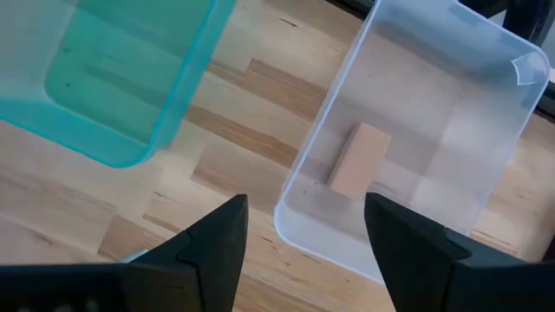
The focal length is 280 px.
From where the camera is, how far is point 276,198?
24.8cm

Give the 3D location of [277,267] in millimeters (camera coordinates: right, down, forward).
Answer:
(-5, 99, 251)

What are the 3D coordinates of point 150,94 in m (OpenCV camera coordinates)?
(-0.110, -0.051, 0.232)

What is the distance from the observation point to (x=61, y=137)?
6.90 inches

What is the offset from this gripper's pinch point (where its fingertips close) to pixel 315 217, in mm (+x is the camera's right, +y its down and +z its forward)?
(18, 36, 142)

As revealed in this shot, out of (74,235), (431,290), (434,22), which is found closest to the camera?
(431,290)

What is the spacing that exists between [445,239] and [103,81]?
26.0 centimetres

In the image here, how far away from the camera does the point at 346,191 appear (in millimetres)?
236

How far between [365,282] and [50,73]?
32.4cm

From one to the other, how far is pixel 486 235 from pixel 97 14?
39.7cm

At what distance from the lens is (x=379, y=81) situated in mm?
247

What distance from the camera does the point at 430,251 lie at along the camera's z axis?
6.6cm

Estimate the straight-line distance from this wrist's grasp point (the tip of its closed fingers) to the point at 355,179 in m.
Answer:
0.137

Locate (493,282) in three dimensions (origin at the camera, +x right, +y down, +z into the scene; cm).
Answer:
(3.7, 2.2, 4.9)

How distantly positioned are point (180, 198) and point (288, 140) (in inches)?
4.12

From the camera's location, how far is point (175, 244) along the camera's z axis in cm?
6.6

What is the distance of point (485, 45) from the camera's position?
0.206 meters

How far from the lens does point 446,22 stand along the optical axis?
20.4cm

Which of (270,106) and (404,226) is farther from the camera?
(270,106)

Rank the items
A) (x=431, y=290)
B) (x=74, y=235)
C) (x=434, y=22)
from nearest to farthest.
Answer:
(x=431, y=290), (x=434, y=22), (x=74, y=235)

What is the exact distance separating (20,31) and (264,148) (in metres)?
0.215

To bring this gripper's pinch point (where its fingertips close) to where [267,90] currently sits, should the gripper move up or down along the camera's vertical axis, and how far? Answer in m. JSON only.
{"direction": "up", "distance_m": 0.075}

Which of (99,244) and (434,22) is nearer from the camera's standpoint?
(434,22)

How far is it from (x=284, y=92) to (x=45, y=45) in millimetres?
196

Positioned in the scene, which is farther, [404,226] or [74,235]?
[74,235]

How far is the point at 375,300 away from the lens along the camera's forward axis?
10.25 inches

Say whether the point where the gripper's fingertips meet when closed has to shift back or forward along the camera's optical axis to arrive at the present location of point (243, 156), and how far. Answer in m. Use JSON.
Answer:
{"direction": "forward", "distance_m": 0.134}
